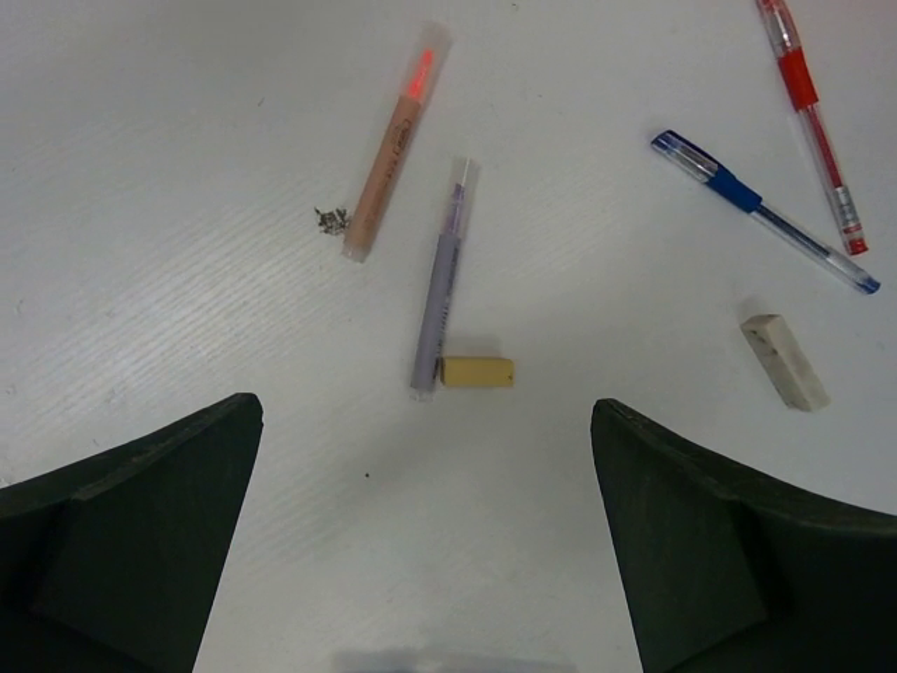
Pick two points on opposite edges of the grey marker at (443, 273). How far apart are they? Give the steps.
True size ≈ 12.0 cm
Opposite edges: (419, 399), (467, 158)
Size in pixels = √((467 − 419)² + (399 − 158)²) = 246 px
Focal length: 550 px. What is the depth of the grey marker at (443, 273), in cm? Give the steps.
Depth = focal length × true size ÷ size in pixels = 550 × 12.0 ÷ 246 = 26.8 cm
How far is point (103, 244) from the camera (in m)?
0.25
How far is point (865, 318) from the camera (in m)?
0.30
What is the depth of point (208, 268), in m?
0.26
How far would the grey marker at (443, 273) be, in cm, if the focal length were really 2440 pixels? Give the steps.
Depth = focal length × true size ÷ size in pixels = 2440 × 12.0 ÷ 246 = 119.0 cm
